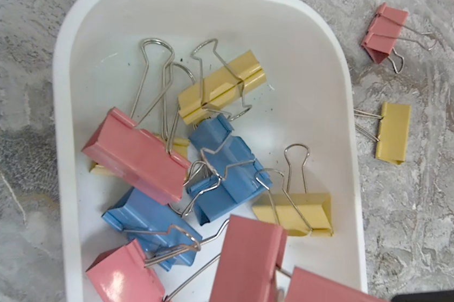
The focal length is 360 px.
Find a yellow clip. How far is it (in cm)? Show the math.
Location: (219, 89)
Opposite edges: (179, 114), (259, 64)
Size in the image = √((259 − 179)² + (114 − 64)²) = 94 px
Actual size ≈ 5.3 cm
Distance = focal length × actual size / size in the image = 360 × 5.3 / 94 = 20.3 cm
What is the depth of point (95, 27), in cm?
16.3
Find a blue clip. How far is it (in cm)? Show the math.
Location: (136, 212)
Opposite edges: (119, 199), (176, 245)
Size in the image = √((176 − 119)² + (245 − 199)²) = 73 px
Actual size ≈ 3.9 cm
Distance = focal length × actual size / size in the image = 360 × 3.9 / 73 = 19.2 cm
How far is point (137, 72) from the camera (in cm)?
21.5
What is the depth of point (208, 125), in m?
0.22
